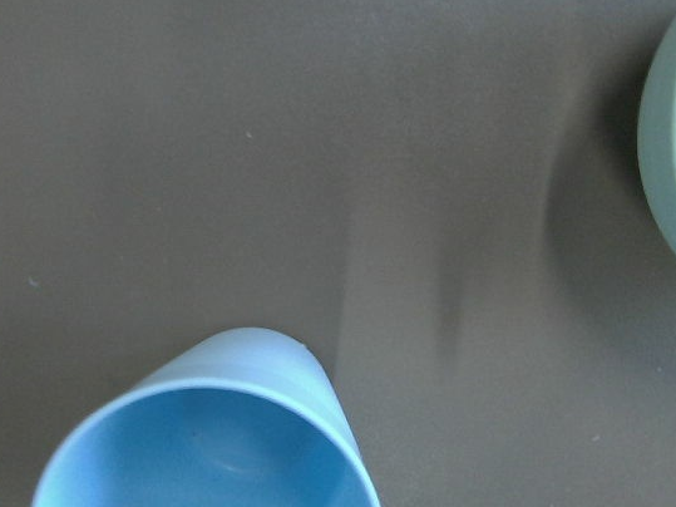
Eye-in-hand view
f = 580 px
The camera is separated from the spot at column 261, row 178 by 20 cm.
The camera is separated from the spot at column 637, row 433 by 22 cm.
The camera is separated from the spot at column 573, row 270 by 21 cm.
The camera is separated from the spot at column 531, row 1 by 20 cm.
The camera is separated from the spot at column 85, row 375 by 21 cm.
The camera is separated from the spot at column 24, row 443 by 21 cm.
